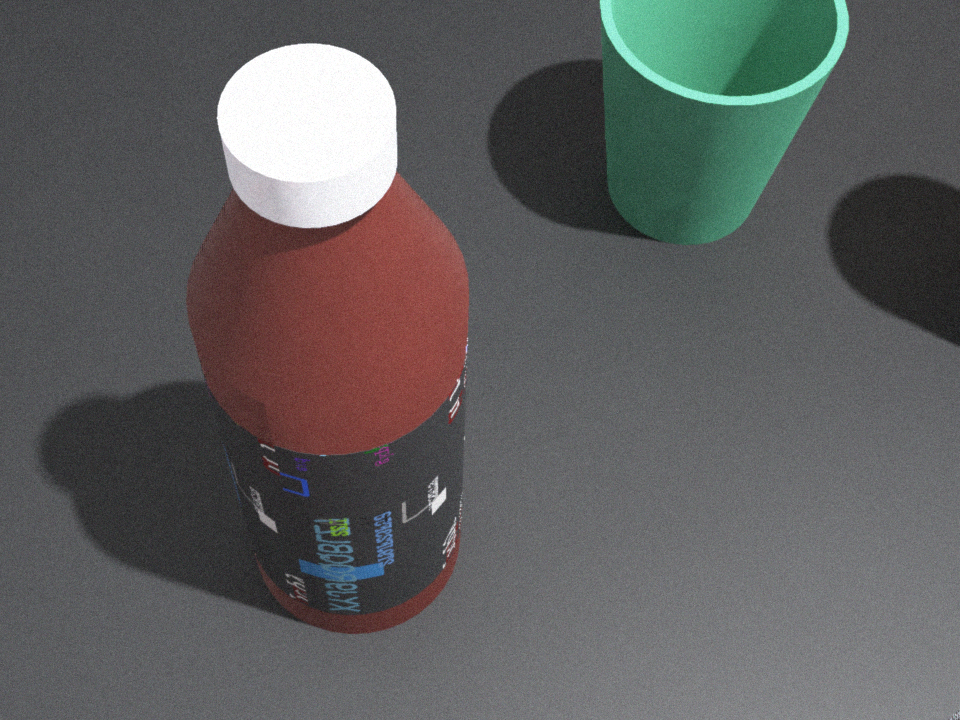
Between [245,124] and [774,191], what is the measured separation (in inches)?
10.30

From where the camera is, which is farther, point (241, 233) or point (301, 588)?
point (301, 588)

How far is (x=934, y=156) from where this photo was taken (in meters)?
0.473

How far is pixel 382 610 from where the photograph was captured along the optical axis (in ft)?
1.224

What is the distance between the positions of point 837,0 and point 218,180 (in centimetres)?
19.8

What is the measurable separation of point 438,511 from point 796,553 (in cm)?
11.6

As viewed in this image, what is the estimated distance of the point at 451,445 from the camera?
32.2 centimetres

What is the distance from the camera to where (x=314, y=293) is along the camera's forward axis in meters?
0.259

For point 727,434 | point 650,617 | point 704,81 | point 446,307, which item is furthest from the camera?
point 704,81

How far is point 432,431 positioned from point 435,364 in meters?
0.026

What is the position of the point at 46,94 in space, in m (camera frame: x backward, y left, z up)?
(-0.476, 0.144, 0.088)

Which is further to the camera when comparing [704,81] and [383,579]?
[704,81]

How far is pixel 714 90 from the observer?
45.7cm

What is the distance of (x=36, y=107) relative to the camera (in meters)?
0.473

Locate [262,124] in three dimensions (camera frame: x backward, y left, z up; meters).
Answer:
(-0.240, 0.037, 0.040)

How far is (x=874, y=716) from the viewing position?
0.378m

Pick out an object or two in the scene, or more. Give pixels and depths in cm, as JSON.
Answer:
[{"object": "cup", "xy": [700, 139], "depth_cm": 39.5}]

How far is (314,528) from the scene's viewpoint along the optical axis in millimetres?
325
